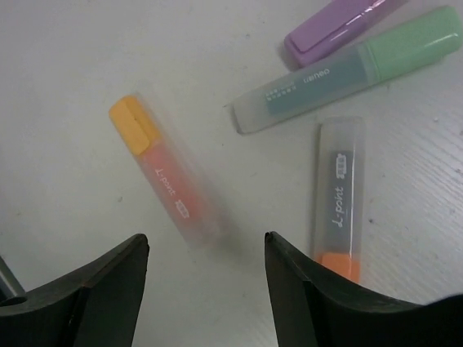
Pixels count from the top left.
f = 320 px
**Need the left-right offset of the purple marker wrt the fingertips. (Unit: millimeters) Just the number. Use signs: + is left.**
-73

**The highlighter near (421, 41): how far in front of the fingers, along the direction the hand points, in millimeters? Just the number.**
79

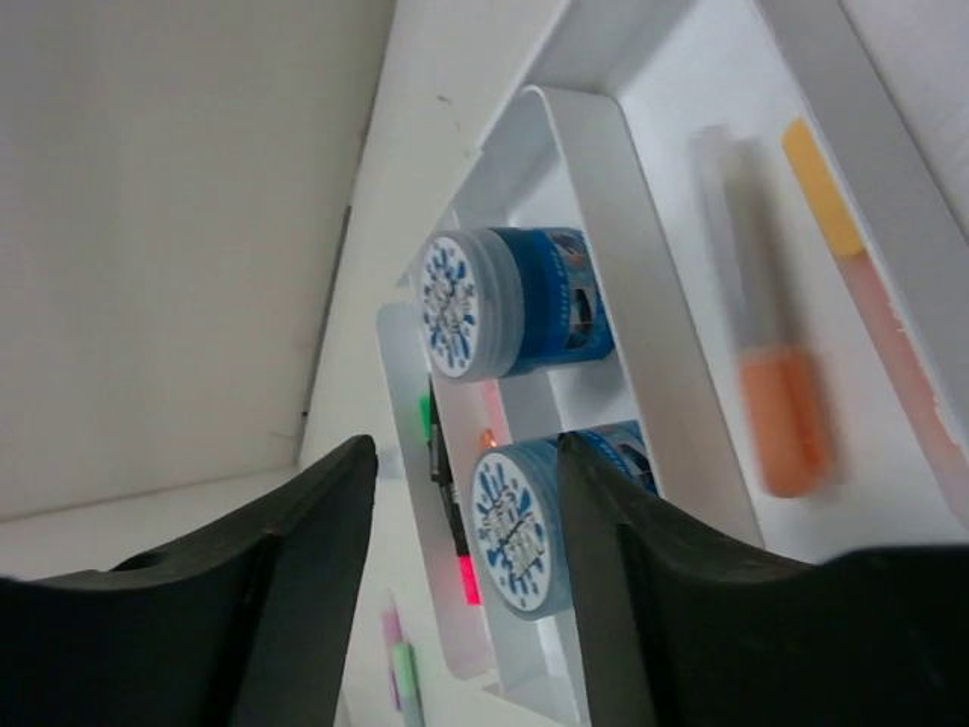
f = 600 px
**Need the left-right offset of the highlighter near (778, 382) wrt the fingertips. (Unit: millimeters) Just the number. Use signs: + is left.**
-98

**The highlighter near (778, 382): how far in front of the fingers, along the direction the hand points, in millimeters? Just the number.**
36

